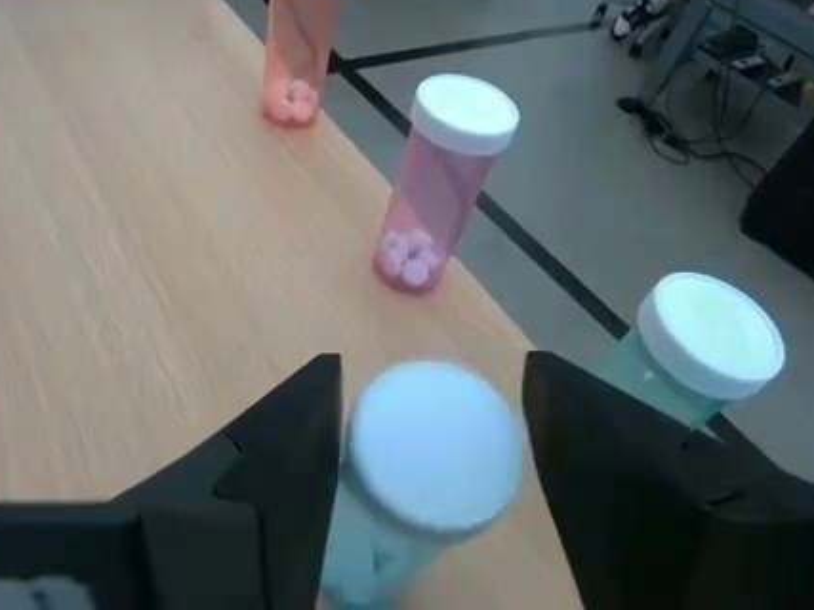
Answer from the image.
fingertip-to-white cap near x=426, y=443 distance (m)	0.021
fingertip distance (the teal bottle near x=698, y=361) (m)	0.052
